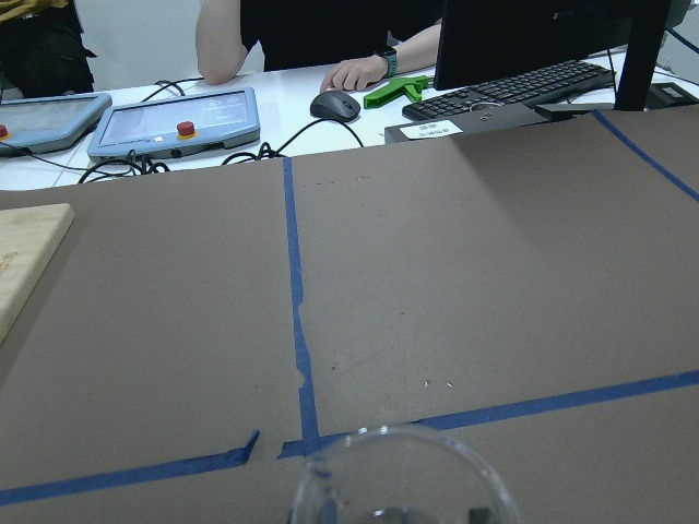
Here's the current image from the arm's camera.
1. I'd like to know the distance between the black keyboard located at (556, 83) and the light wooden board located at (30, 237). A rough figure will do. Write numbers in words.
ninety centimetres
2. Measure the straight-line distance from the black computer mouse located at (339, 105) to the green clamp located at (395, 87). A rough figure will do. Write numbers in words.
fourteen centimetres
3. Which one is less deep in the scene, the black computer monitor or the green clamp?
the black computer monitor
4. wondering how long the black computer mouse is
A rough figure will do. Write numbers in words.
nine centimetres
